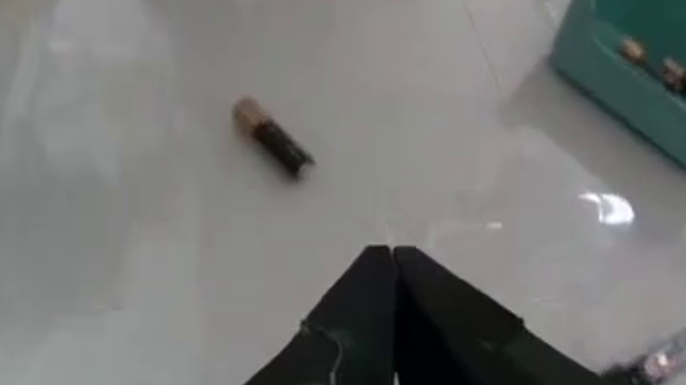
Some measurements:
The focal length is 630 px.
The brown-tipped battery @ [253, 118] is how far from the camera, in centimetres? Use a full sentence. Measured from the camera, the brown-tipped battery @ [253, 118] is 30.9 centimetres away.
The gripper should point straight at the teal bin @ [642, 2]. How far must it move in each in-plane direction, in centimetres? Use a full sentence. Before approaching the teal bin @ [642, 2], the arm must first move 21.2 centimetres right and 1.0 centimetres up.
From the fingertips, how far forward (along the gripper axis) is the teal bin @ [642, 2], in centimetres? Use a full sentence. Moving straight along its axis, the tool tip reaches the level of the teal bin @ [642, 2] after 36.1 centimetres.
What's the horizontal offset of the brown-tipped battery @ [253, 118] from the tool tip in this view, in centimetres? Use a full sentence. The off-center distance of the brown-tipped battery @ [253, 118] from the gripper centerline is 4.8 centimetres left.
